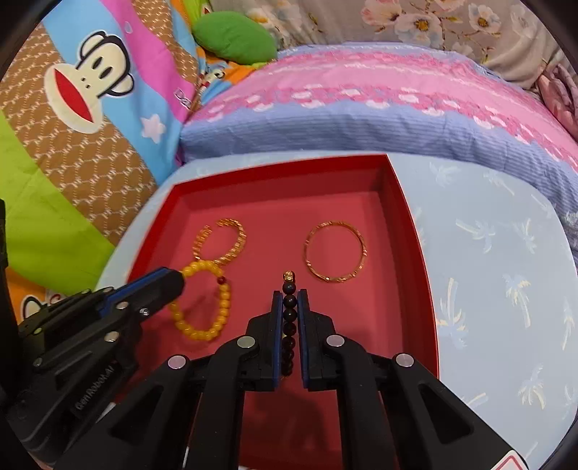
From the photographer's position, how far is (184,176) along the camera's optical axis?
34.3 cm

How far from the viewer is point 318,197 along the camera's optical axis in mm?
235

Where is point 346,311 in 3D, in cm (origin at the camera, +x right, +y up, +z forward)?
(4.3, -5.2, 16.2)

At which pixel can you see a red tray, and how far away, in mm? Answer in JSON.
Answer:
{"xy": [408, 217], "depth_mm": 141}

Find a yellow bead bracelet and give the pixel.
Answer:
[202,300]

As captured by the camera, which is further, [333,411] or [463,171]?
[463,171]

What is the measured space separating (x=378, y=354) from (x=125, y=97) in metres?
0.502

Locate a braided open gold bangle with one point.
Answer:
(226, 239)

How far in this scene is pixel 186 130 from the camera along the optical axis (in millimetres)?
386

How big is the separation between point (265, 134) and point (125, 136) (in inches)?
9.75

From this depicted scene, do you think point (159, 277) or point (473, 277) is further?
point (473, 277)

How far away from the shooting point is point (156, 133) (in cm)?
32.9

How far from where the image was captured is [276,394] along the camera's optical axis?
13.5 cm

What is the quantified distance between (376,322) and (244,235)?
148 mm

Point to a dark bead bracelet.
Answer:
(290, 318)

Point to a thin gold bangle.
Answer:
(336, 251)

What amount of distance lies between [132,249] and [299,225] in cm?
24.4

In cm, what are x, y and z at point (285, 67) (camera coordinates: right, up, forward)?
(-1.5, 54.9, 54.2)

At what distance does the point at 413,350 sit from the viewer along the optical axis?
11.9 centimetres

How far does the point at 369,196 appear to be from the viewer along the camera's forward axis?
22.0cm

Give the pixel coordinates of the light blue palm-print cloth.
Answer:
(488, 271)

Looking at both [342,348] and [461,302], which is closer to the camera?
[342,348]

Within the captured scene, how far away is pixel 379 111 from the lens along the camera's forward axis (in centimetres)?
27.0
